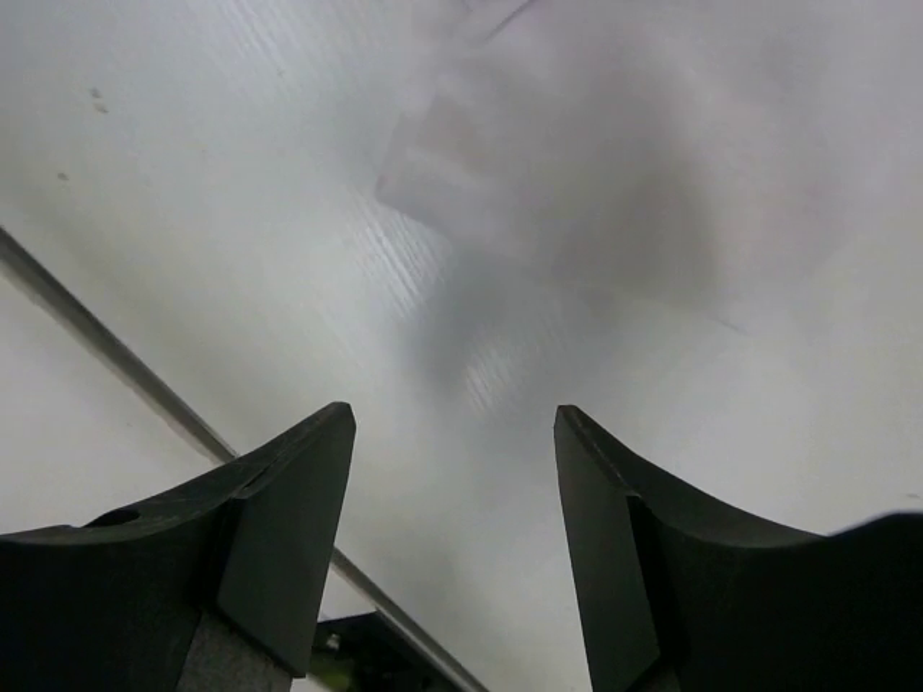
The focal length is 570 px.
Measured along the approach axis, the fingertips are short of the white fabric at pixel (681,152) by 0.095 m.
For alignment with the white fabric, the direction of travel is right.
